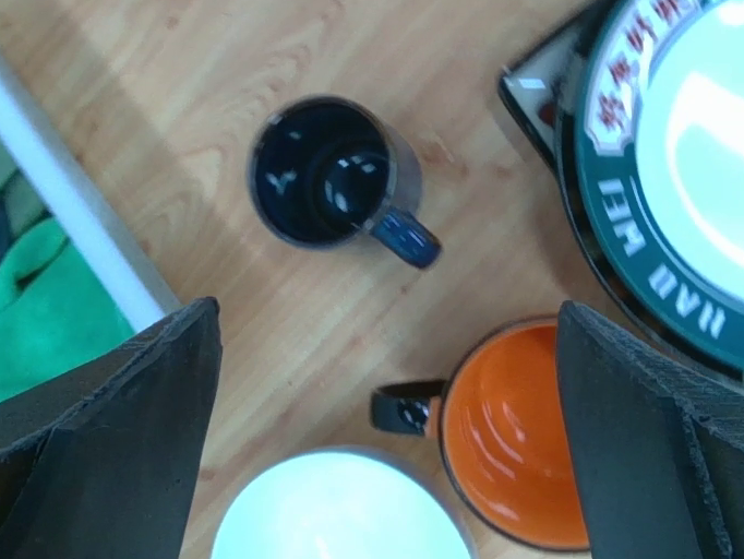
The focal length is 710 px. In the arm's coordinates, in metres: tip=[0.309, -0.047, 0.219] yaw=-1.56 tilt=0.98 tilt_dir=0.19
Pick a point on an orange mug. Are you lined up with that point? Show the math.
Orange mug: pixel (490, 413)
Where the gripper would land if lowered straight down: (496, 305)
Gap right in the picture: about 0.005 m
Gap up in the picture: about -0.041 m
Picture right, in the arm's axes = (cos(yaw), sin(yaw)) = (cos(-1.56), sin(-1.56)) = (0.011, -1.000)
Picture up, in the arm's axes = (-sin(yaw), cos(yaw)) = (1.000, 0.011)
Move = gap right * picture right + gap up * picture up = 0.005 * (0.011, -1.000) + (-0.041) * (1.000, 0.011) = (-0.041, -0.005) m
Goal = tip + move = (0.309, -0.047) + (-0.041, -0.005) = (0.268, -0.052) m
Distance to move = sqrt((-0.041)^2 + (-0.005)^2) = 0.041 m
Lined up (within 0.02 m)? 0.041 >= 0.02, so no
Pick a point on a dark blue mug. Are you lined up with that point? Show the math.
Dark blue mug: pixel (334, 164)
Where the gripper would land if lowered straight down: (496, 305)
Gap right in the picture: about -0.078 m
Gap up in the picture: about 0.069 m
Picture right, in the arm's axes = (cos(yaw), sin(yaw)) = (cos(-1.56), sin(-1.56)) = (0.011, -1.000)
Picture up, in the arm's axes = (-sin(yaw), cos(yaw)) = (1.000, 0.011)
Move = gap right * picture right + gap up * picture up = -0.078 * (0.011, -1.000) + 0.069 * (1.000, 0.011) = (0.068, 0.079) m
Goal = tip + move = (0.309, -0.047) + (0.068, 0.079) = (0.377, 0.032) m
Distance to move = sqrt(0.068^2 + 0.079^2) = 0.104 m
Lined up (within 0.02 m)? 0.104 >= 0.02, so no
